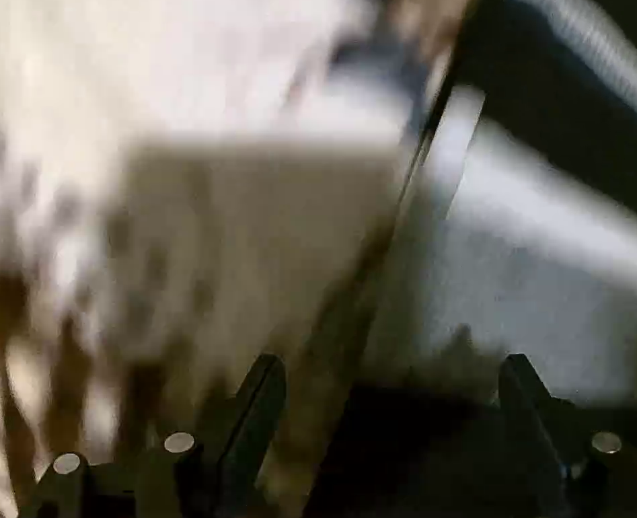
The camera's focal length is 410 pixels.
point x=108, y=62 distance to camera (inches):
5
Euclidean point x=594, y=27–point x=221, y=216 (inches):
10
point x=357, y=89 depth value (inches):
6
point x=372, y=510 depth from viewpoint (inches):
6
